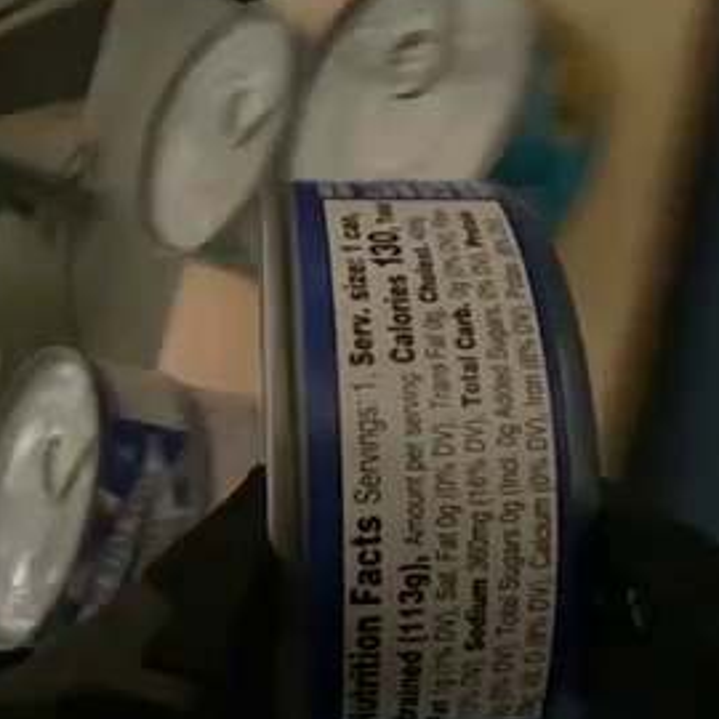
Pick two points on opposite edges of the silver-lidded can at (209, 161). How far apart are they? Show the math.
Actual size ≈ 8.3 cm
Opposite edges: (187, 250), (249, 8)
Size in the image = √((249 - 187)² + (250 - 8)²) = 250 px
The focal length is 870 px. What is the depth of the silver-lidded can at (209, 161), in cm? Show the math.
Depth = focal length × actual size / size in the image = 870 × 8.3 / 250 = 28.9 cm
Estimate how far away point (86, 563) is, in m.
0.217
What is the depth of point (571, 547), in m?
0.086
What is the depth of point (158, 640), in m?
0.064
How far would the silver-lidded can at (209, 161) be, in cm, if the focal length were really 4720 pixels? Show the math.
Depth = focal length × actual size / size in the image = 4720 × 8.3 / 250 = 156.7 cm
